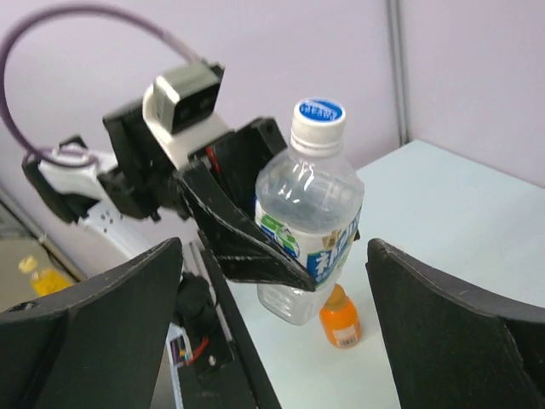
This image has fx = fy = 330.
Towing the orange bottle near [339, 317] and the small round blue-topped plastic cap near [318, 121] away from the lens together, is the orange bottle near [339, 317] the trailing one?
No.

Are both of these false from the camera's view: 'the orange bottle near [339, 317] is left of the gripper' and 'the gripper is right of the orange bottle near [339, 317]'?
Yes.

Suppose the lens is sharp at the distance of the small round blue-topped plastic cap near [318, 121]. Is the orange bottle near [339, 317] blurry from being in front of the focus or behind the focus?
Behind the focus.

If you slide a card upward over the picture from the bottom, which of the orange bottle near [339, 317] or the small round blue-topped plastic cap near [318, 121] disappears sooner?
The orange bottle.

